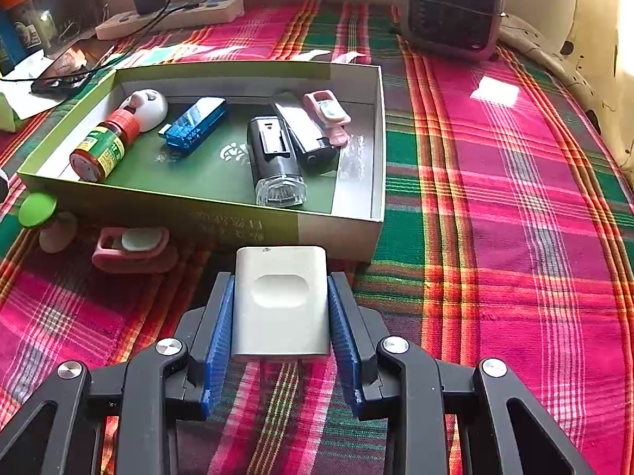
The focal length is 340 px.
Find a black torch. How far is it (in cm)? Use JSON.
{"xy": [274, 160], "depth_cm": 18.7}
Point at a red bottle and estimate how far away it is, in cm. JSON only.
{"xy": [105, 151], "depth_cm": 20.7}
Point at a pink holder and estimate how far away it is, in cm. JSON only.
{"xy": [135, 247], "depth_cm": 15.6}
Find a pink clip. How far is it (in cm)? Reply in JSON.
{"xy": [328, 111], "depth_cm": 21.5}
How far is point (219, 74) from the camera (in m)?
0.26
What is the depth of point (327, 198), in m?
0.19
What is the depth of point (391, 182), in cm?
20.1
